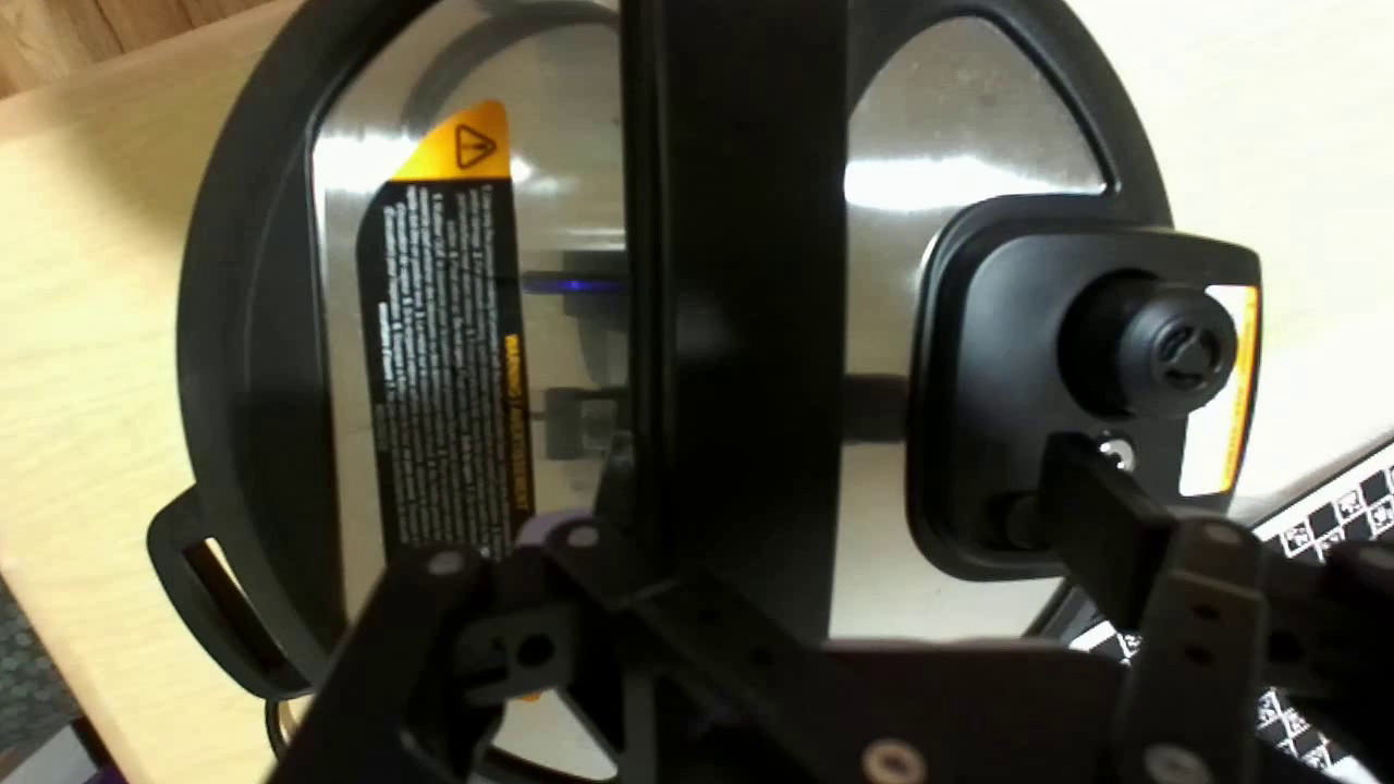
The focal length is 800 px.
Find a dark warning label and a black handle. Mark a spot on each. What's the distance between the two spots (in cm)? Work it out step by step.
Dark warning label: pixel (438, 235), depth ~ 16.6 cm
Black handle: pixel (234, 638), depth ~ 25.1 cm
Difference across the image ~ 14.3 cm
Depth difference = 25.1 - 16.6 = 8.5 cm
Total distance = sqrt(difference across the image**2 + depth difference**2) = sqrt(14.3**2 + 8.5**2) = 16.6 cm
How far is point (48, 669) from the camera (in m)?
0.796
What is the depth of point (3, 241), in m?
0.434
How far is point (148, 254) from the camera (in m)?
0.441
